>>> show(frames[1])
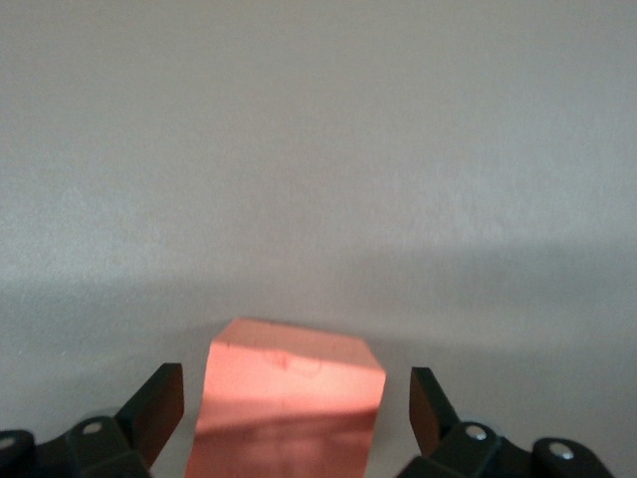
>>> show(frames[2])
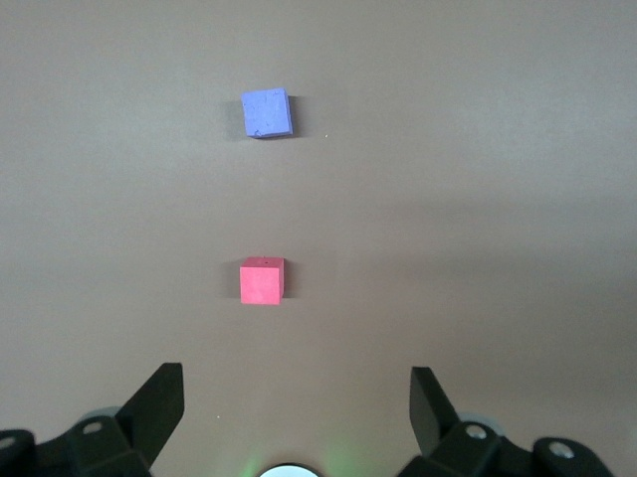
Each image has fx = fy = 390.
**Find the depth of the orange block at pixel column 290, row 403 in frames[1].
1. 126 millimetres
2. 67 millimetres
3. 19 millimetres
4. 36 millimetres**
1

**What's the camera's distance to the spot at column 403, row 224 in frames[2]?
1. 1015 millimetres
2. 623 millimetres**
2

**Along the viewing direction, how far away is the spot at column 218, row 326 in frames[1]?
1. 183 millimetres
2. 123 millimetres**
1

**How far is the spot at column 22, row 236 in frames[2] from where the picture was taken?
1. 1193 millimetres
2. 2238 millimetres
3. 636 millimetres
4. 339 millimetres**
3

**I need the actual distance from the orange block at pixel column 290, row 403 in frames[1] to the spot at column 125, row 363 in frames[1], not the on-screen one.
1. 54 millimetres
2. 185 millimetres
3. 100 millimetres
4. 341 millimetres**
3

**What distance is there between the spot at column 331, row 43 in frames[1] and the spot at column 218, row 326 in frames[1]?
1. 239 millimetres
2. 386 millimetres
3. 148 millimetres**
3

